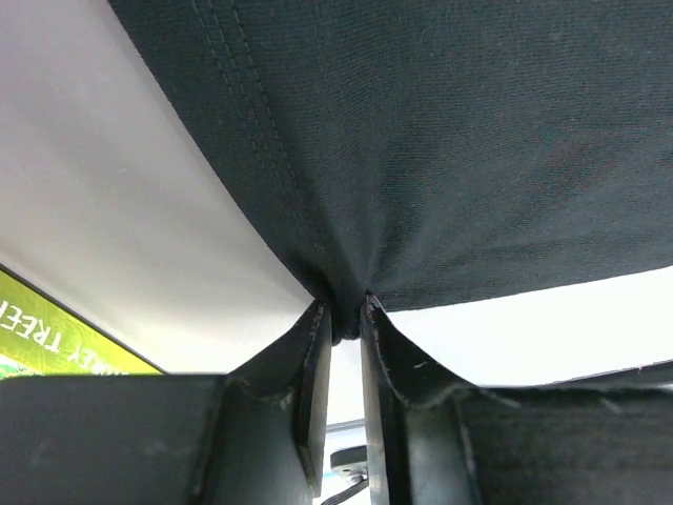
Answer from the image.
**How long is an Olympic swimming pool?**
An Olympic swimming pool is 50 metres long.

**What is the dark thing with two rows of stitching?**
It is a piece of dark fabric with a stitched hem.

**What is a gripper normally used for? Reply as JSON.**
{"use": "grasping and holding objects"}

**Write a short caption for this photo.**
A gripper pinches the corner of a dark piece of fabric above a white surface.

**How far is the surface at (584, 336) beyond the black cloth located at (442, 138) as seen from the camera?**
92 millimeters

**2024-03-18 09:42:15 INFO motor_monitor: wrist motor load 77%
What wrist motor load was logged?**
The logged wrist motor load was 77%.

